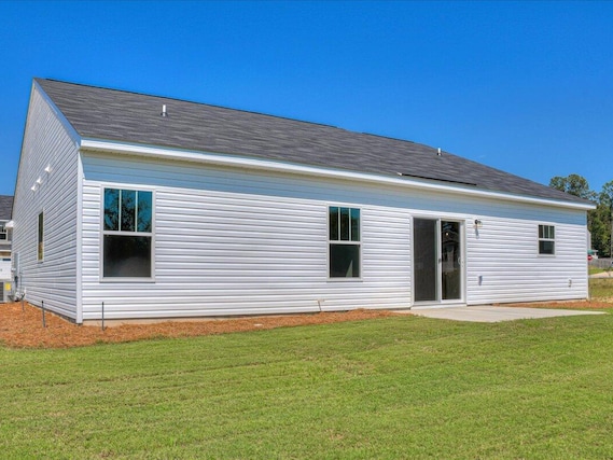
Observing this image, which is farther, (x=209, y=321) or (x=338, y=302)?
(x=338, y=302)

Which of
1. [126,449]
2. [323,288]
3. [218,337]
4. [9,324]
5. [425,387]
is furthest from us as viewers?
[323,288]

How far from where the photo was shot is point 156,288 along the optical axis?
8.84 metres

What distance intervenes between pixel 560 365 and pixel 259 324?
15.4 feet

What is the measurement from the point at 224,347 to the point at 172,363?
3.43ft

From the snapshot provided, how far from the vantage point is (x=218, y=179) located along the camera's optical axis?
31.2ft

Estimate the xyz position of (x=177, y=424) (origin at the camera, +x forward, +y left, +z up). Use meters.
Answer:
(3.77, 0.95, -1.44)

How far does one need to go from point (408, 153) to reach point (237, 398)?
39.4ft

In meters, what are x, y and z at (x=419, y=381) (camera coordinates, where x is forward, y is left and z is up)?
(5.04, -1.10, -1.48)

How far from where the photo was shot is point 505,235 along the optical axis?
1358 cm

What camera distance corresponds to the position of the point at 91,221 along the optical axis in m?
8.34

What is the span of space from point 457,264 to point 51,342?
926 cm

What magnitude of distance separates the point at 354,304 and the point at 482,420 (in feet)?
23.4

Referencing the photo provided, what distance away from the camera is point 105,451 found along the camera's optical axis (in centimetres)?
328

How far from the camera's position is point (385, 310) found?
36.8 feet

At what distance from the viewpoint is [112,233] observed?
8496 mm

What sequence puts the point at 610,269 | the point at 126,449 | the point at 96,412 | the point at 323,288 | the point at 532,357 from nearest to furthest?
the point at 126,449
the point at 96,412
the point at 532,357
the point at 323,288
the point at 610,269

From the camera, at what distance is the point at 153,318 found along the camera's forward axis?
8.78 meters

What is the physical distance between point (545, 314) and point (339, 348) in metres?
5.74

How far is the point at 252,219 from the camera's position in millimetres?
9851

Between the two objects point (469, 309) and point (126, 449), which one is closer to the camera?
point (126, 449)

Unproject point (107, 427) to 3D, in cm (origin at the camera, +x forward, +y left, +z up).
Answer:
(373, 146, -144)

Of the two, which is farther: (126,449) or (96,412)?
(96,412)
